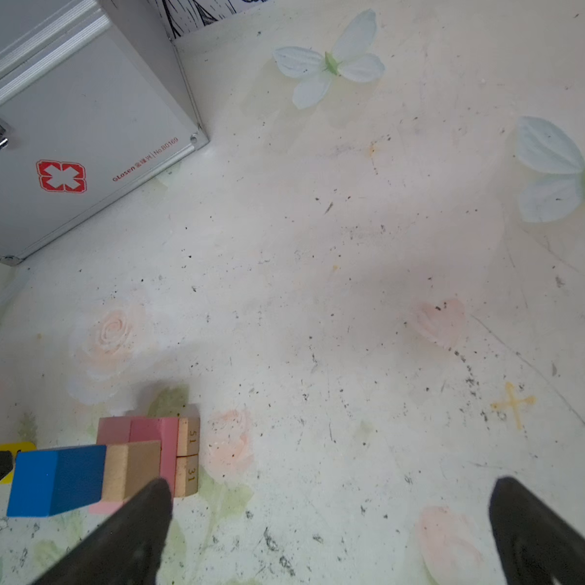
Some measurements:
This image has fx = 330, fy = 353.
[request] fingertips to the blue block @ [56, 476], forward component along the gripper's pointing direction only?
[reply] I'd say 56 mm.
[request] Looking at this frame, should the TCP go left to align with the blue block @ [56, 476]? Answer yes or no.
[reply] yes
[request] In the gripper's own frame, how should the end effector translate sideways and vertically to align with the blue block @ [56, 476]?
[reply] It's 142 mm to the left and 62 mm down in the gripper's frame.
